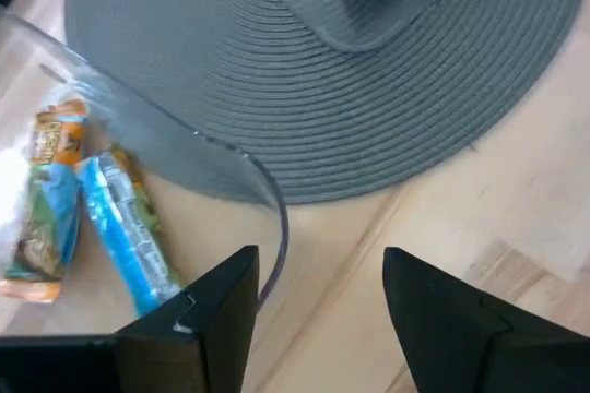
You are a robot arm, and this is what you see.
Q1. tool tip to the tan bar at column 46, row 202, distance please
A1. about 20.0cm

